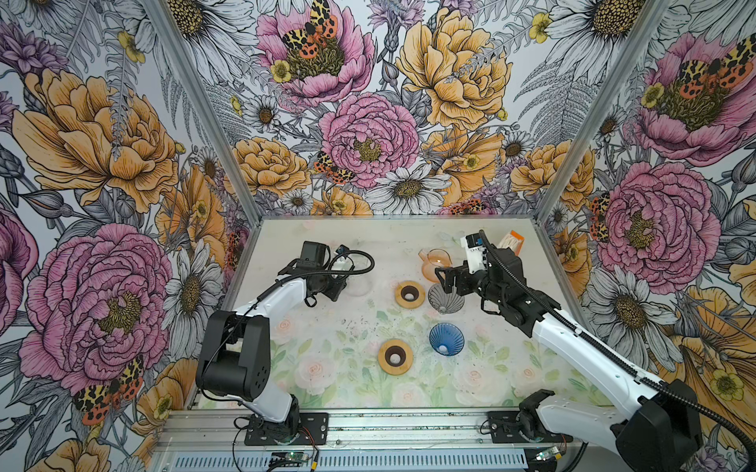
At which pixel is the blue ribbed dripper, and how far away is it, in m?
(448, 340), 0.870 m
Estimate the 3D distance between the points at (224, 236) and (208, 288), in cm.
19.0
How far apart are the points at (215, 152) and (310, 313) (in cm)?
61.9
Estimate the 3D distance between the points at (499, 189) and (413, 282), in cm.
52.3
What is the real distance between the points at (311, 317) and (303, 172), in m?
0.530
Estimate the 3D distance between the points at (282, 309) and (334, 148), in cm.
65.0
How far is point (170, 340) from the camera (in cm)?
78.2
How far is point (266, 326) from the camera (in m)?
0.476
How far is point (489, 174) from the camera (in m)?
1.128
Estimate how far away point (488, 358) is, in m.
0.876
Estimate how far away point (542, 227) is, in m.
1.280
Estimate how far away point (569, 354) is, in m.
0.503
